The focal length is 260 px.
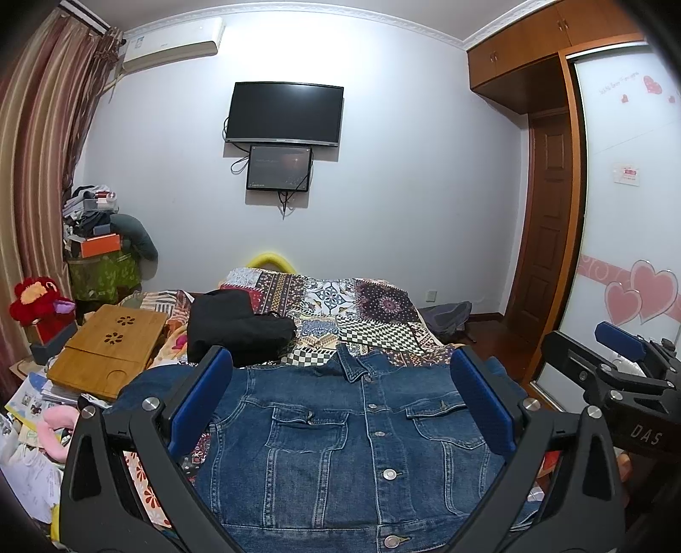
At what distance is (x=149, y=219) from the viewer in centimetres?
143.8

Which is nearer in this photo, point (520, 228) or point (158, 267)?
point (158, 267)

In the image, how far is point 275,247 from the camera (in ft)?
5.526

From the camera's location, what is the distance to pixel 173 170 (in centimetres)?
138.8

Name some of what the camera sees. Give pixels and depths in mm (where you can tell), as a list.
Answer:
- bamboo lap table [110, 345]
- patchwork bed [361, 302]: 970 mm
- black garment [234, 328]: 540 mm
- red plush toy [36, 298]
- blue denim jacket [340, 443]: 319 mm

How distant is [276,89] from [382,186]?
97.2cm

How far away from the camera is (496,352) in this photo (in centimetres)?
164.1

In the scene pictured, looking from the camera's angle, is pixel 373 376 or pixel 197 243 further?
pixel 197 243

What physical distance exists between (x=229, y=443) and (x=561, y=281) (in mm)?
1452

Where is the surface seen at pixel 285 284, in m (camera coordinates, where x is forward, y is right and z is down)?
(0.991, -0.214, 0.037)

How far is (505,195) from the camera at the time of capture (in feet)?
6.193

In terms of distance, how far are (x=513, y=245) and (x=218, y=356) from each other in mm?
2562

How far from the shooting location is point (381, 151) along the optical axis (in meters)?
1.618

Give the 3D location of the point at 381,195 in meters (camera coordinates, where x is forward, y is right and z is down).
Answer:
(1.708, 0.278, -0.538)

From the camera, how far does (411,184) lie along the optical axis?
67.77 inches

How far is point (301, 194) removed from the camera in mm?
1612

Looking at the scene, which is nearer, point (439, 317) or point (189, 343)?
point (189, 343)

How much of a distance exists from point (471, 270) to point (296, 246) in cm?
144.3
